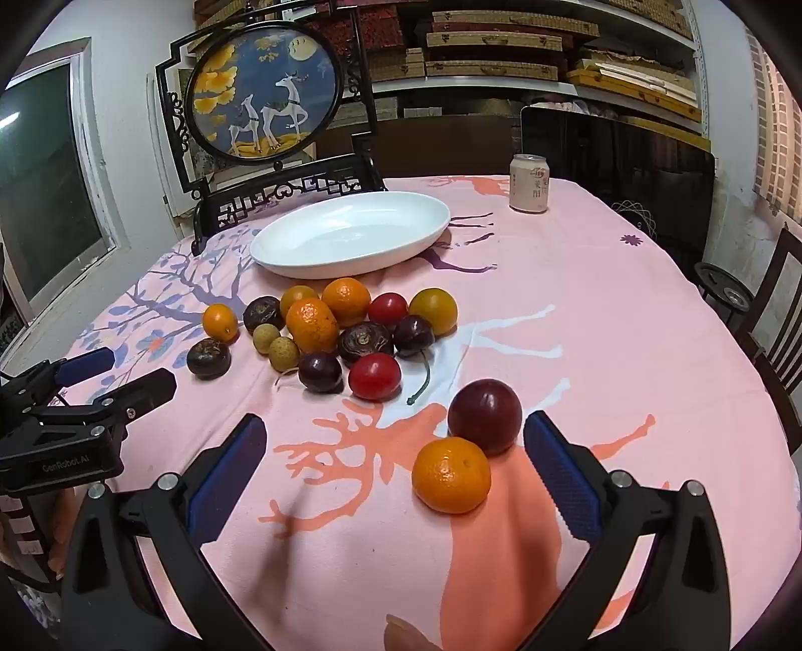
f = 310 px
If the red fruit near [374, 378] and the drink can near [527, 170] were swept rightward together in the camera's view, which of the red fruit near [374, 378] or the drink can near [527, 170] would be at the back, liable to be bumped from behind?
A. the drink can
B. the red fruit
Answer: B
If fog creeps into the image from the bottom edge, which of the orange near [452, 468] or the drink can near [527, 170] is swallowed first?
A. the drink can
B. the orange
Answer: B
Measuring in pixels up from the bottom edge of the photo, is the orange near [452, 468] at a lesser height than the drink can near [527, 170]?
A. yes
B. no
Answer: A
